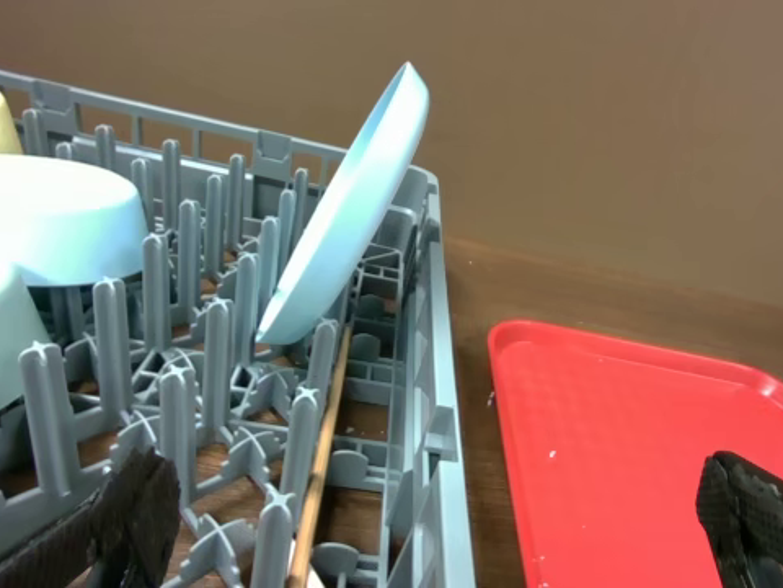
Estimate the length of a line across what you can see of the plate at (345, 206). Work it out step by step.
Real span ≈ 15.4 cm
Edges: (276, 343), (423, 81)
Span in the image = √((423 − 276)² + (343 − 81)²) = 300 px
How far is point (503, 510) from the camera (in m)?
0.304
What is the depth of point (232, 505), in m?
0.262
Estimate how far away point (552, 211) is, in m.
0.618
